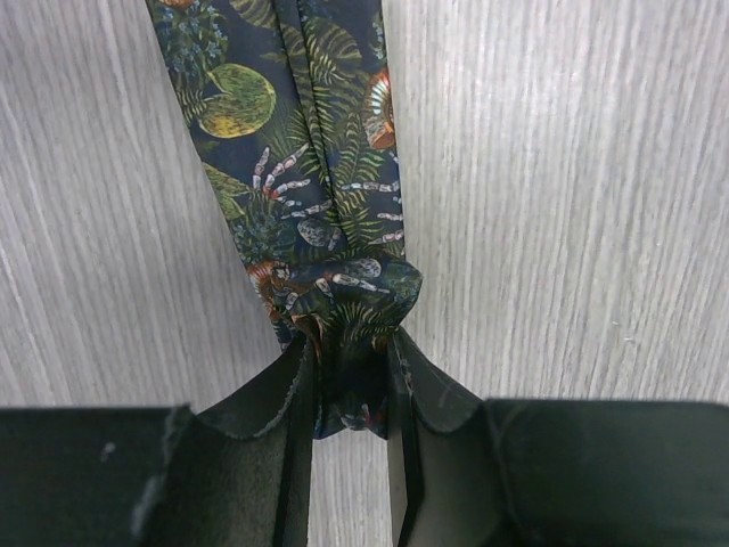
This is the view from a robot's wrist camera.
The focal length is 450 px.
The spot at pixel x=451, y=272 lies at roughly fifteen centimetres from the camera.
The depth of the spot at pixel x=641, y=342 is sixteen centimetres.
The distance from the spot at pixel x=218, y=132 to the spot at pixel x=277, y=164 is two centimetres.
The z-distance from the camera to the spot at pixel x=277, y=164 is thirteen centimetres.
From the lens, the spot at pixel x=46, y=310 is about sixteen centimetres away.
From where the picture was taken, the spot at pixel x=646, y=350 is about sixteen centimetres away.
The spot at pixel x=218, y=132 lies at roughly thirteen centimetres from the camera.
